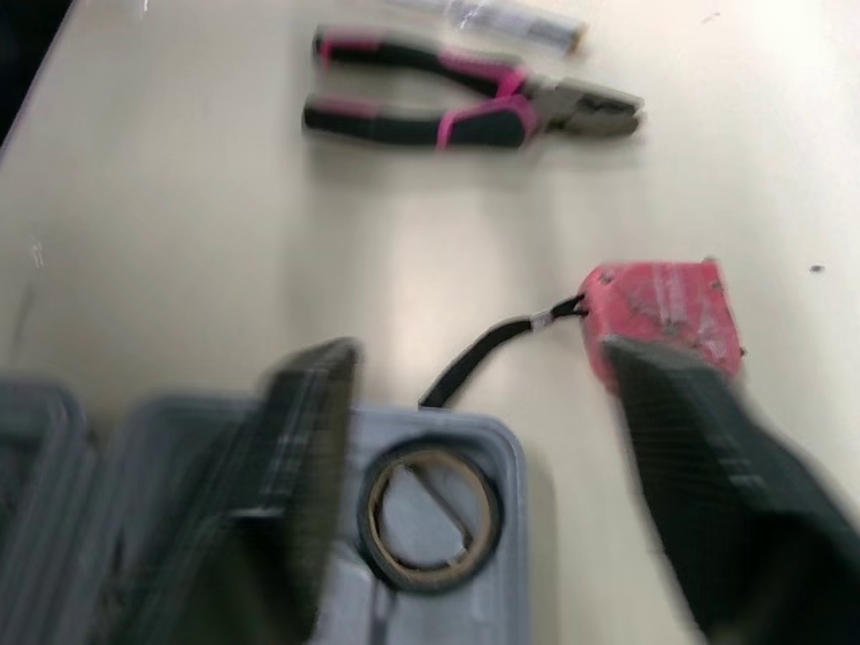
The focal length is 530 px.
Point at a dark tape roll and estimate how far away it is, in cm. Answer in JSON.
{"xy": [419, 453], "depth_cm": 15.6}
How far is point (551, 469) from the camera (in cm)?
17.2
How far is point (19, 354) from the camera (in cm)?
16.4
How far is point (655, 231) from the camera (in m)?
0.219
